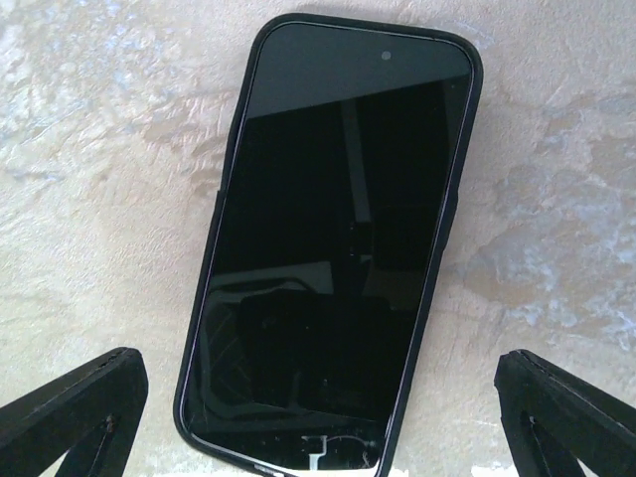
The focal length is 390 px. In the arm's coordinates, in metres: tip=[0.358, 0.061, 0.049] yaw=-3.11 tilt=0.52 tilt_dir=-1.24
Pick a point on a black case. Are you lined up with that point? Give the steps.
Black case: at (338, 239)
Where the gripper would land: (336, 344)
Offset right in the picture ≈ 0.001 m
Offset up in the picture ≈ 0.034 m
Picture right, in the arm's axes = (cos(yaw), sin(yaw)) = (cos(-3.11), sin(-3.11)) = (-1.000, -0.032)
Picture up, in the arm's axes = (-sin(yaw), cos(yaw)) = (0.032, -1.000)
Move = offset right × picture right + offset up × picture up = 0.001 × (-1.000, -0.032) + 0.034 × (0.032, -1.000) = (0.000, -0.034) m
New position = tip + move = (0.358, 0.061) + (0.000, -0.034) = (0.358, 0.027) m
Distance to move = √(0.000² + (-0.034)²) = 0.034 m
Lined up (within 0.02 m)? 0.034 ≥ 0.02, so no
